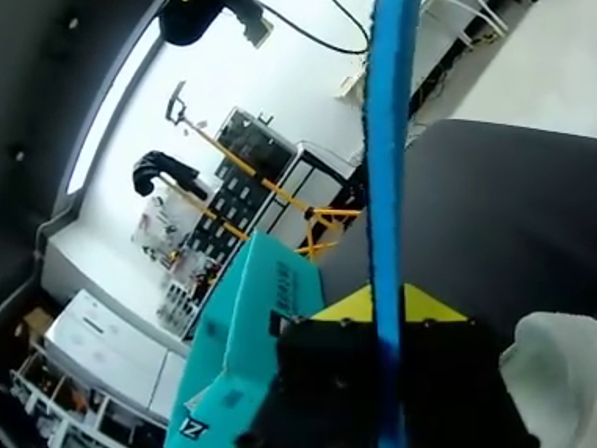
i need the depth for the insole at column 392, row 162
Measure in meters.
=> roughly 0.063 m
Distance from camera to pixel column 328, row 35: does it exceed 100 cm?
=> yes
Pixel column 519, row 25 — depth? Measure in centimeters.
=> roughly 191.4 cm
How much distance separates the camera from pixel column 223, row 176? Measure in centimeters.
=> roughly 287.4 cm
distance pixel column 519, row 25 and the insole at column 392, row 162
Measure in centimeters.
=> roughly 302.1 cm
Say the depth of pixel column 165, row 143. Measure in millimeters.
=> roughly 3107 mm
